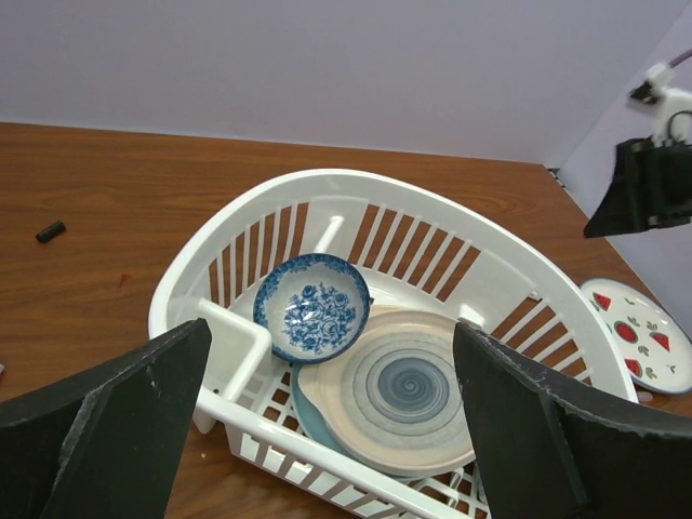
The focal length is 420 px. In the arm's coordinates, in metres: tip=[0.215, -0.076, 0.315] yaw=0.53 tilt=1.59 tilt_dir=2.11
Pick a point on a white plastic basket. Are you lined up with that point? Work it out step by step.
White plastic basket: at (443, 248)
Going straight down, the gripper lands: below the image
Gap right in the image: about 0.180 m
Gap up in the image: about 0.281 m
Image right, in the arm's axes = (cos(yaw), sin(yaw)) = (cos(0.53), sin(0.53)) = (0.863, 0.506)
Image up, in the arm's axes = (-sin(yaw), cos(yaw)) = (-0.506, 0.863)
Move = gap right * image right + gap up * image up = 0.180 * (0.863, 0.506) + 0.281 * (-0.506, 0.863) = (0.013, 0.334) m
Target = tip + move = (0.215, -0.076) + (0.013, 0.334) = (0.228, 0.258) m
Distance to move = sqrt(0.013^2 + 0.334^2) = 0.334 m
Lined up (within 0.02 m)? 0.334 >= 0.02, so no
